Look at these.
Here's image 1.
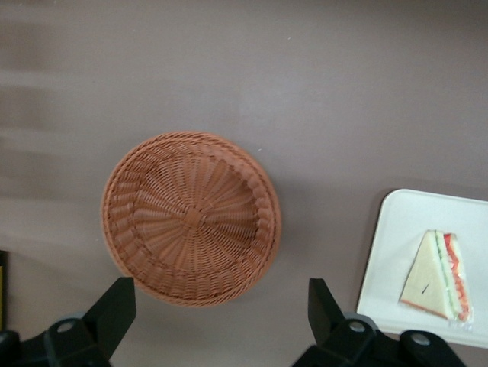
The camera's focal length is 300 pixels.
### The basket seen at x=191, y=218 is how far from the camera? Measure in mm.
516 mm.

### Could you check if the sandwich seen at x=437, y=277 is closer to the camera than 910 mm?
Yes.

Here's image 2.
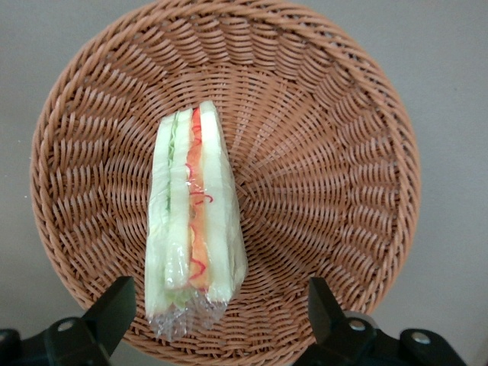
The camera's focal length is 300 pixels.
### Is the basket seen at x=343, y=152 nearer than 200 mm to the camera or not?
No.

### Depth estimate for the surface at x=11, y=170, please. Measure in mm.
281 mm.

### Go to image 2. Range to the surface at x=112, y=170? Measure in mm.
263 mm.

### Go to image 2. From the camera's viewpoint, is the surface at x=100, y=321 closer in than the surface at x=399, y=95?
Yes.

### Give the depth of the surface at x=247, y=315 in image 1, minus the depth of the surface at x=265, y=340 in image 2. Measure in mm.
303 mm.

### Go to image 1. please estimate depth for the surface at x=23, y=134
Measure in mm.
522 mm.

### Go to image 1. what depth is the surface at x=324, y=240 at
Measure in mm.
528 mm.

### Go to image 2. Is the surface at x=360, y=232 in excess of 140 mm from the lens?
Yes.

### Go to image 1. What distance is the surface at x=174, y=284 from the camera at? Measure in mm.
520 mm.

